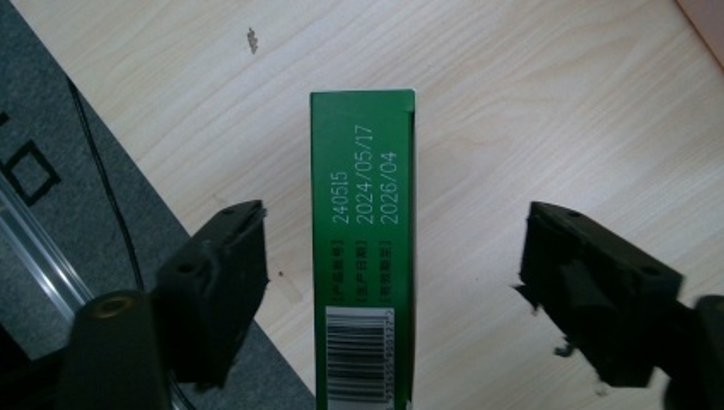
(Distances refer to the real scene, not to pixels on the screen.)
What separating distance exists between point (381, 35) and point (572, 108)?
12.9 cm

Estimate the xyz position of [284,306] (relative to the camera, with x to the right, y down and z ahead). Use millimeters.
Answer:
(-53, 69, 251)

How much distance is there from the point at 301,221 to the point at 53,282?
1.013 metres

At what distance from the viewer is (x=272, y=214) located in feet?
0.807

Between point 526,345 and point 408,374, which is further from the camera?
point 526,345

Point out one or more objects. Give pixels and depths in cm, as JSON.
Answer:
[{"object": "narrow green cardboard carton", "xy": [364, 257], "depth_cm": 10.1}]

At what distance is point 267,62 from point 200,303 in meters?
0.205

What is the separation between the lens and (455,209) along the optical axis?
0.789 feet

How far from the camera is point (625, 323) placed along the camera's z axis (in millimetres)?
66

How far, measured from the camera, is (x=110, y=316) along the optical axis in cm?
6.1

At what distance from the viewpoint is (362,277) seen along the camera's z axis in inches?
4.02

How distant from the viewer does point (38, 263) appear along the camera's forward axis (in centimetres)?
91.7

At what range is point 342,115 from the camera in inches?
3.84

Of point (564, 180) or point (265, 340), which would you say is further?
point (265, 340)

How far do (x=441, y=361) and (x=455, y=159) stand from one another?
135 mm

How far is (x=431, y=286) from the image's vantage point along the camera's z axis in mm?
246

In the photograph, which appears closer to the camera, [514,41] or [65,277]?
[514,41]

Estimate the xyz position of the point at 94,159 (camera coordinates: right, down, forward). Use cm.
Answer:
(-66.1, -11.3, 91.0)
